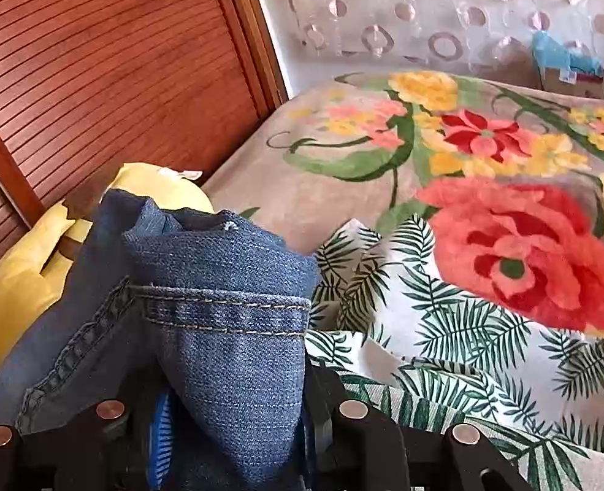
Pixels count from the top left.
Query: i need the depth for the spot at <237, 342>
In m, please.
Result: 0.078 m
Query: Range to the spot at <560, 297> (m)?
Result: 0.439 m
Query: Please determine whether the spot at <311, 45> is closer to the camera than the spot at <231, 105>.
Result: no
